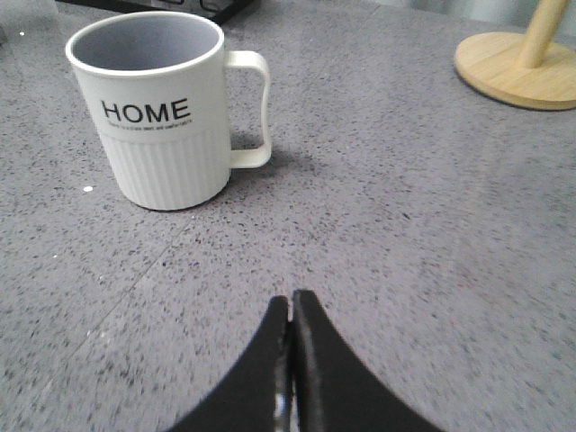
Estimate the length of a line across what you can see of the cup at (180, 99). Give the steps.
True size ≈ 10.2 cm
Edges: (98, 132), (267, 65)
Size in pixels = √((267 - 98)² + (132 - 65)²) = 182 px
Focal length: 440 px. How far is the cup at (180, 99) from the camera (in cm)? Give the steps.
Distance = focal length × true size / size in pixels = 440 × 10.2 / 182 = 24.7 cm
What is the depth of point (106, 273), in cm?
24.6
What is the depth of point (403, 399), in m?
0.195
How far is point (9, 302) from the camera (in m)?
0.231
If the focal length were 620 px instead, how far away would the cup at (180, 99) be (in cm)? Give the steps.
Distance = focal length × true size / size in pixels = 620 × 10.2 / 182 = 34.7 cm
